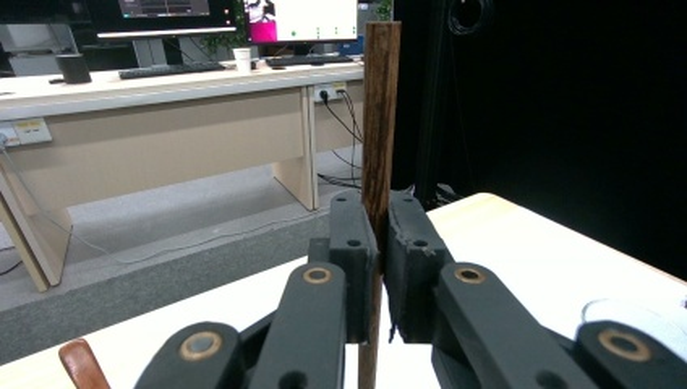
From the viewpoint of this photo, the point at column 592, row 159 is 1.12 m away.
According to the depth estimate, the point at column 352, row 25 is 2.00 m from the camera.
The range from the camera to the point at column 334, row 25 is 1.95 m.
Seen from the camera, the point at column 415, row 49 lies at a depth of 1.46 m.
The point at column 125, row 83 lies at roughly 1.36 m from the camera.
